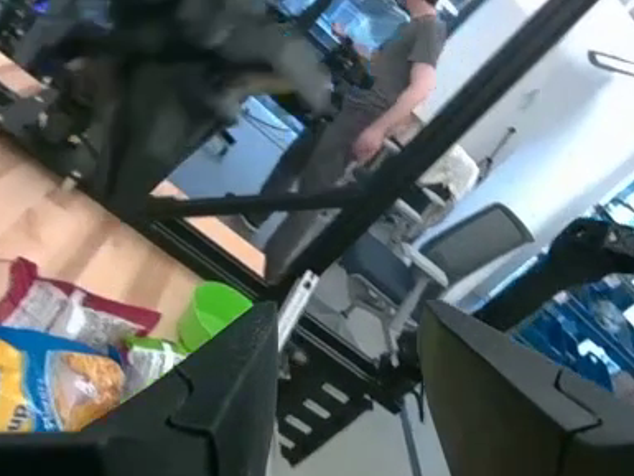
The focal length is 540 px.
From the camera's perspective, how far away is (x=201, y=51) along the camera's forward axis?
0.264 m

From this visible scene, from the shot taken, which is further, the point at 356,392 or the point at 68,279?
the point at 356,392

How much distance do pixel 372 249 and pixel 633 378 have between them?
11.593 feet

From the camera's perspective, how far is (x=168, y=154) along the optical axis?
28.4 centimetres

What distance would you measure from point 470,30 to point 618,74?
122.1 cm

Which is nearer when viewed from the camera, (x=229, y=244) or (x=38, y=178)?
(x=38, y=178)

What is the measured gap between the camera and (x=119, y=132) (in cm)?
27.9

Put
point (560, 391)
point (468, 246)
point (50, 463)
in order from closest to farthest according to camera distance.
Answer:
1. point (50, 463)
2. point (560, 391)
3. point (468, 246)

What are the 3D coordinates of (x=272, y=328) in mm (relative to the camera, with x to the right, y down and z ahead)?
(-8, 15, 91)

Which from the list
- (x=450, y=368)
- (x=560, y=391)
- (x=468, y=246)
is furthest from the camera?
(x=468, y=246)

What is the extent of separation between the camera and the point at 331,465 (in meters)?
2.112

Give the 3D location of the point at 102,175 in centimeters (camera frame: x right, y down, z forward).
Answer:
(-11.6, -3.4, 28.5)

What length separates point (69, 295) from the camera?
360mm

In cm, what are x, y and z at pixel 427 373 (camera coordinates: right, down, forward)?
(2.1, 2.6, 10.1)

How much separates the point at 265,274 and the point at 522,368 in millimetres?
761

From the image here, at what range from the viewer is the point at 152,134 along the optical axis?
0.275m

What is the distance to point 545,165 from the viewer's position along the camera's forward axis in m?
4.588

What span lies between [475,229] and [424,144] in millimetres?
2018

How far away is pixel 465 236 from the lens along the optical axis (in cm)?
257.5

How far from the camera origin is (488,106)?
63.4 centimetres

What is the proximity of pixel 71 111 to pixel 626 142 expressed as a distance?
15.827 ft

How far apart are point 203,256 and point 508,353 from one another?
0.691 m

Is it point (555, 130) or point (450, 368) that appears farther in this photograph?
point (555, 130)
